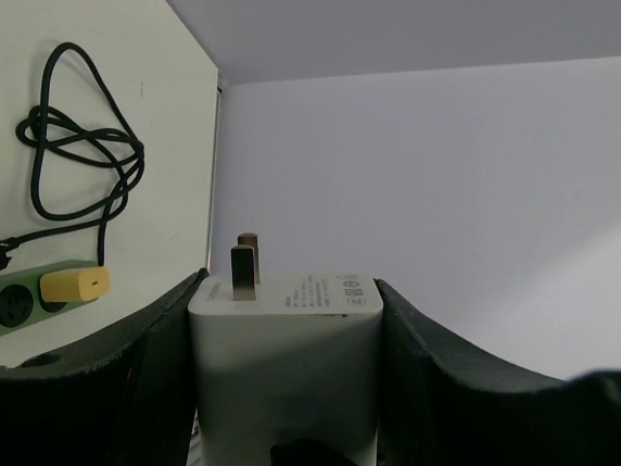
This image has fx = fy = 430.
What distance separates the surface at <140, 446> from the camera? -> approximately 8.3 centimetres
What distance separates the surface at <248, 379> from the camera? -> approximately 11.3 centimetres
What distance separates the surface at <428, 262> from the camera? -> approximately 80.4 centimetres
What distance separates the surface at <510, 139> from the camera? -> approximately 80.4 centimetres
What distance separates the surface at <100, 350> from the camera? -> approximately 8.1 centimetres
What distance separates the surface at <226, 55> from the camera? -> approximately 82.4 centimetres
